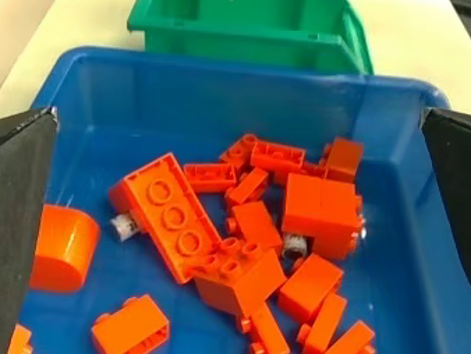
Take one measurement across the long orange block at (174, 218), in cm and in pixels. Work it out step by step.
True size ≈ 5.4 cm
Endpoints: (135, 172), (204, 254)
Size in the image = √((204 − 135)² + (254 − 172)²) = 107 px
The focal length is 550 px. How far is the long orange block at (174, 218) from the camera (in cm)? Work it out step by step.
Depth = focal length × true size ÷ size in the image = 550 × 5.4 ÷ 107 = 27.8 cm
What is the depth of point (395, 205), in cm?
31.9
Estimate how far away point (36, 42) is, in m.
0.450
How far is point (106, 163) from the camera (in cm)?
33.5
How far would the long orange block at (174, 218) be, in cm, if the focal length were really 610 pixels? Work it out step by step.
Depth = focal length × true size ÷ size in the image = 610 × 5.4 ÷ 107 = 30.8 cm
